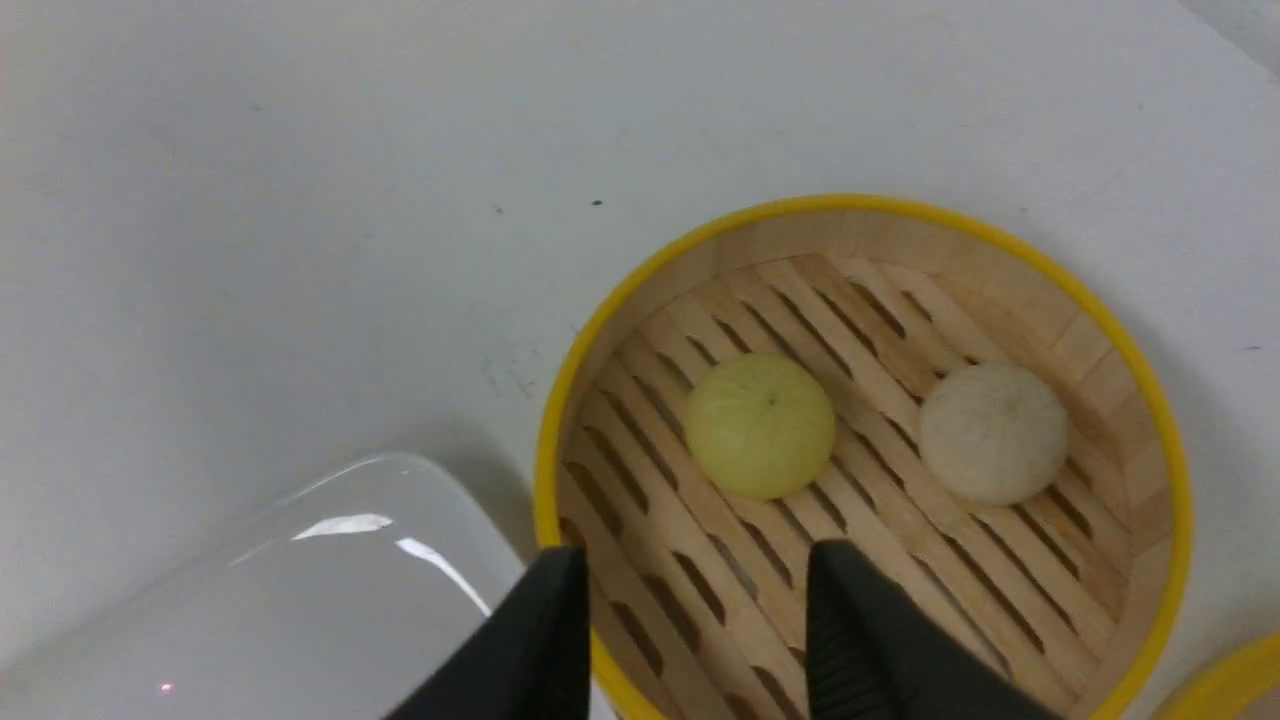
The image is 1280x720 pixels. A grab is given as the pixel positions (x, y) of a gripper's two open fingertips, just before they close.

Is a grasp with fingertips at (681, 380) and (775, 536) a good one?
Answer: Yes

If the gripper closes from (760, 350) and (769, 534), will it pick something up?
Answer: Yes

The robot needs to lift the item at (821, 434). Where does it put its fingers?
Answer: [[659, 420], [857, 455]]

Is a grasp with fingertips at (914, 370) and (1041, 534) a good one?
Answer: Yes

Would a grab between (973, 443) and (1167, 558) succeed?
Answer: No

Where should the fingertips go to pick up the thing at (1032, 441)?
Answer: [[900, 387], [1072, 503]]

